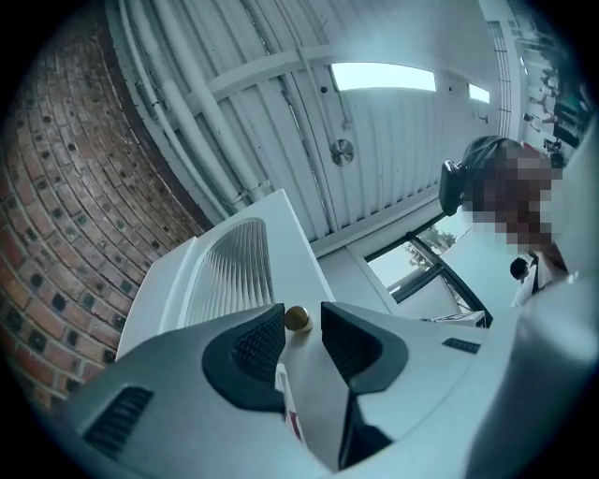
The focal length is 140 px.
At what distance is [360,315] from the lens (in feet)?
0.222

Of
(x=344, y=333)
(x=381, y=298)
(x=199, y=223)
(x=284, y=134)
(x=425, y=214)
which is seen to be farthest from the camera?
(x=425, y=214)

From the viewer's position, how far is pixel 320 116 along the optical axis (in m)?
1.023

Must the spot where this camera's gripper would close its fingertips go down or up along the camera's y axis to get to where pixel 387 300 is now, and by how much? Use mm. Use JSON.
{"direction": "down", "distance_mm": 568}

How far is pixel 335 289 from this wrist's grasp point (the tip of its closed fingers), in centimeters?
147.8

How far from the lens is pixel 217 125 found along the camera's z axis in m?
0.620

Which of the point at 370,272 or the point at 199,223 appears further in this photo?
the point at 370,272

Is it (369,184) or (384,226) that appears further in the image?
(384,226)

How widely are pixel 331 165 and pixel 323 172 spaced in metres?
0.116

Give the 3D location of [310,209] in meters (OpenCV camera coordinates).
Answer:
(0.125, -0.308, 1.608)

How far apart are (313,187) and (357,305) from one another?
4.215 ft

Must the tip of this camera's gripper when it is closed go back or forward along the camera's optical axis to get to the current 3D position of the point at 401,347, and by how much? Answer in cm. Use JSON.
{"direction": "back", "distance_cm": 7.1}

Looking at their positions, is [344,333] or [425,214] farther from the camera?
[425,214]

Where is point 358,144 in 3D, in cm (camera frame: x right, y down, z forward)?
(61.0, -93.8, 124.2)

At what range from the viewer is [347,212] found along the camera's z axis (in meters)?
1.746

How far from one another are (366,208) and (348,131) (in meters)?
0.984

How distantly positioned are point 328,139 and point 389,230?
1.392 meters

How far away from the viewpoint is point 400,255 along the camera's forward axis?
5.758 ft

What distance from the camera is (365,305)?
1.209 meters

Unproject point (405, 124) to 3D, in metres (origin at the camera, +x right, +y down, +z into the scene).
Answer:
(1.241, -1.299, 1.161)

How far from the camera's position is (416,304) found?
1.249 meters

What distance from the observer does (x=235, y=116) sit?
2.892ft

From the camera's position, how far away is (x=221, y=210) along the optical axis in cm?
96.4

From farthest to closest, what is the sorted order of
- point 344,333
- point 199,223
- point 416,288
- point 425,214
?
point 425,214
point 416,288
point 199,223
point 344,333

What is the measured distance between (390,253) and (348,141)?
5.454 ft

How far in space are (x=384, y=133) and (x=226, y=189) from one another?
1657 millimetres

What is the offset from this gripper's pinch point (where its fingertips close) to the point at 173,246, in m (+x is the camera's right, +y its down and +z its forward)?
(-0.634, 0.001, 0.458)
